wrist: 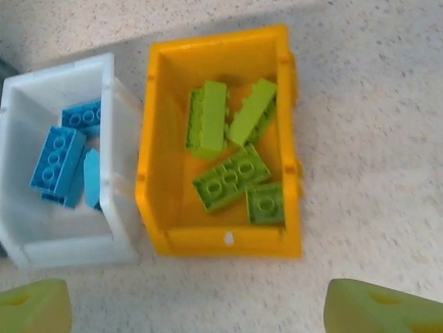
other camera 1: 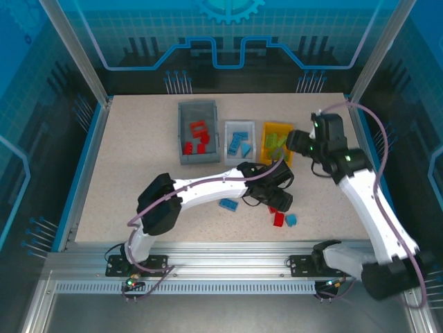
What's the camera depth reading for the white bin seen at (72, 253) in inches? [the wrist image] 13.9 inches
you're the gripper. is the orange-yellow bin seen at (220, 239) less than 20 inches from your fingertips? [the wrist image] yes
